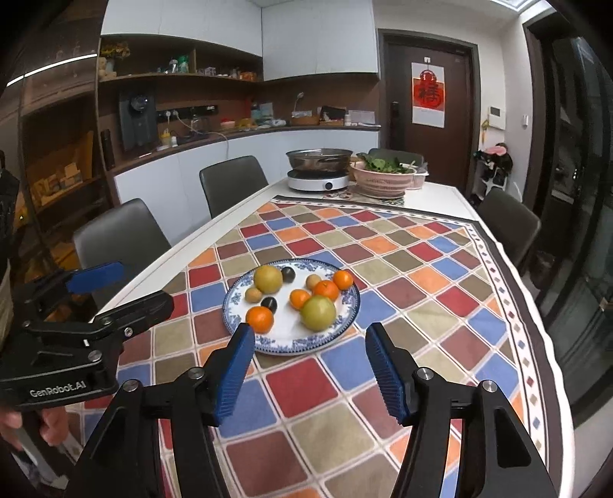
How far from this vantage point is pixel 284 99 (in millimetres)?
1922

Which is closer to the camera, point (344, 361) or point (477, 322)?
point (344, 361)

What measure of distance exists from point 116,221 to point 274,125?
5.702 ft

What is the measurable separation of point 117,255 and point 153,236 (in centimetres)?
17.3

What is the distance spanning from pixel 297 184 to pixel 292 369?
28.22 inches

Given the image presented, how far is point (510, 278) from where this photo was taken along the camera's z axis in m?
0.392

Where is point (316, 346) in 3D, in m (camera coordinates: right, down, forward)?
(0.008, 0.105, 0.288)

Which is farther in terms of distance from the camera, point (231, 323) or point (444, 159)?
point (444, 159)

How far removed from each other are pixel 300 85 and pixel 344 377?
2.414 metres

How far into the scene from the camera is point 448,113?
1655mm

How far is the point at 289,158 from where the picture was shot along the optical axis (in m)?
0.855

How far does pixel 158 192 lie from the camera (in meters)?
0.937

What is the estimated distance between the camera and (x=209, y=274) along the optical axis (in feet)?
1.492

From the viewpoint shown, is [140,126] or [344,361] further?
[140,126]

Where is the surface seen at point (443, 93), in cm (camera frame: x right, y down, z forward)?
(127.9, -163.8, 155.6)

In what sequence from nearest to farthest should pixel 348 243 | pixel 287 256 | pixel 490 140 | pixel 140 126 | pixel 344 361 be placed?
1. pixel 344 361
2. pixel 287 256
3. pixel 348 243
4. pixel 140 126
5. pixel 490 140

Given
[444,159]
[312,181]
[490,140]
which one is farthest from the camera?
[444,159]

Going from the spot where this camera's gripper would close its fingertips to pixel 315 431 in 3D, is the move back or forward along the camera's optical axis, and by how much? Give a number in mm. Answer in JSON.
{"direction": "forward", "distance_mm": 76}

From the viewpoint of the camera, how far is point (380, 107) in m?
1.725

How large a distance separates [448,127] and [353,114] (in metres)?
0.961

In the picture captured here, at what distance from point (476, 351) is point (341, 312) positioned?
21.8 centimetres

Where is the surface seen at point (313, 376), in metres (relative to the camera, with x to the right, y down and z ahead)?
(0.004, 0.137, 0.265)

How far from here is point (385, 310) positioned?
0.353 metres

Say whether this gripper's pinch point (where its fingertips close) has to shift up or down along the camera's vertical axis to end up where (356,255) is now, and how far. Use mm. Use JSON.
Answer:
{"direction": "up", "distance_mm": 54}

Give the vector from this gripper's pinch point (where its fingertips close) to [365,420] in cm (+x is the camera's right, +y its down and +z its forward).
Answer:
(5.9, 13.4, 8.3)

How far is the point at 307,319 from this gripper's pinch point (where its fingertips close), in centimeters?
18.1

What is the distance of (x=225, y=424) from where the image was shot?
208mm
